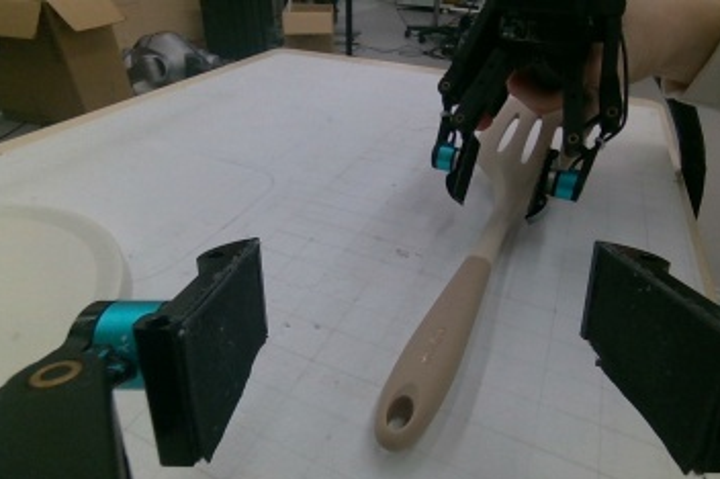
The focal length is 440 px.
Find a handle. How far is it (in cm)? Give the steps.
Pixel: (426, 365)
Edges: (409, 340), (456, 364)
Size in the image = √((456 - 409)² + (364 - 340)²) = 53 px
True size ≈ 2.1 cm
Depth = focal length · true size / size in the image = 440 · 2.1 / 53 = 17.4 cm
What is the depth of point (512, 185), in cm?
30.1
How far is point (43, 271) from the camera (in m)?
0.22
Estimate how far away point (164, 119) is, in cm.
42.4
